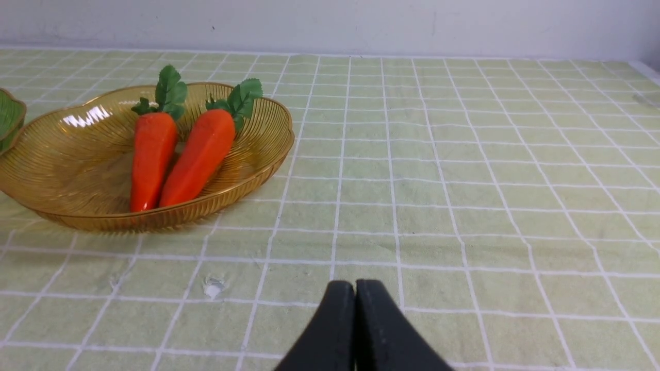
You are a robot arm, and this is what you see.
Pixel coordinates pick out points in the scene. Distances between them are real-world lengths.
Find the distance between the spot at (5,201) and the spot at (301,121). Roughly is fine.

~30 centimeters

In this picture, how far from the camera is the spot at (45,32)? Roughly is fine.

~77 centimeters

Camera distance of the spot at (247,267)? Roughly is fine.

~34 centimeters

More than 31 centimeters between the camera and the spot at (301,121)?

yes

